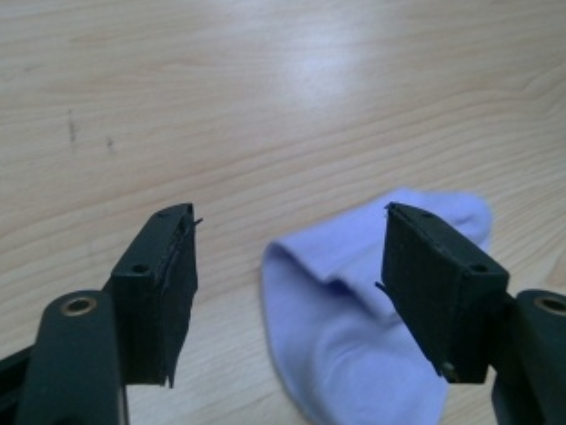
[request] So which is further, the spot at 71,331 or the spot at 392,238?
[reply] I think the spot at 392,238.
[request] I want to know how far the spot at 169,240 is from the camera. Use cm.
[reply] Approximately 8.3 cm.
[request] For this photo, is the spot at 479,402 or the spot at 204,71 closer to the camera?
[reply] It looks like the spot at 479,402 is nearer.
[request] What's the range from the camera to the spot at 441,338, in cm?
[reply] It's about 7.9 cm away.
